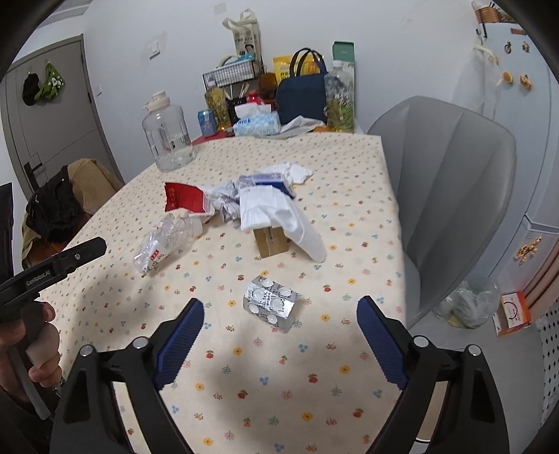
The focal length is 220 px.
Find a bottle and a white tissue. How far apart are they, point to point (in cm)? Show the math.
Bottle: pixel (338, 84), depth ≈ 46.6 cm
White tissue: pixel (265, 207), depth ≈ 20.3 cm
Gap across the image ≈ 43.8 cm
Depth gap = 46.6 - 20.3 = 26.3 cm
Straight-line distance = √(gap across the image² + depth gap²) = √(43.8² + 26.3²) = 51.1 cm
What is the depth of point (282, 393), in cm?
13.2
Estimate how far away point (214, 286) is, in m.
0.216
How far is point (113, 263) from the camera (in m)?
0.267
